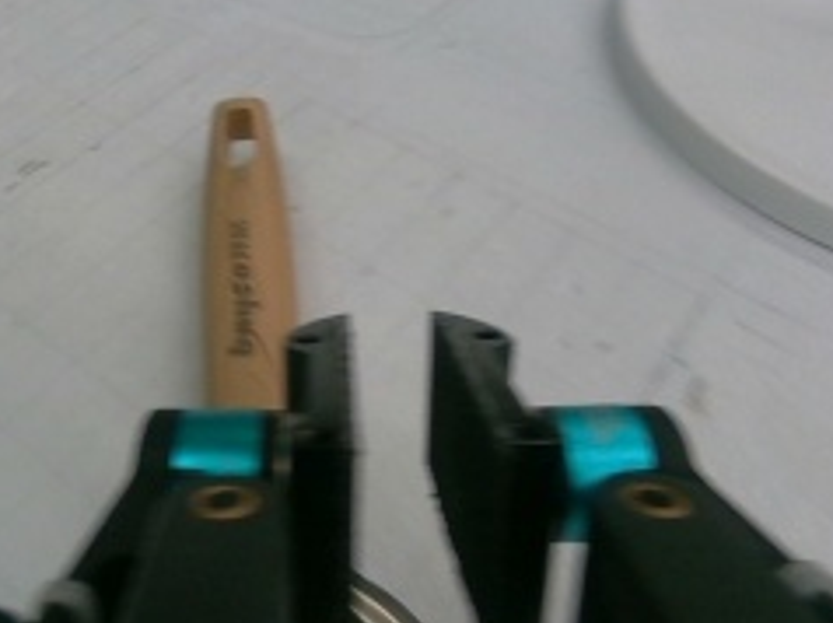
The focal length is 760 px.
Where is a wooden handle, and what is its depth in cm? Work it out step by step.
Pixel: (246, 250)
Edges: (204, 253), (292, 253)
Apparent span = 292 − 204 = 88 px
Physical span ≈ 2.2 cm
Depth = focal length × physical span ÷ apparent span = 760 × 2.2 ÷ 88 = 19.0 cm
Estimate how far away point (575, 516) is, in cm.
7.6
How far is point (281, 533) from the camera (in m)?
0.064
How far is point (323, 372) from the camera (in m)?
0.088
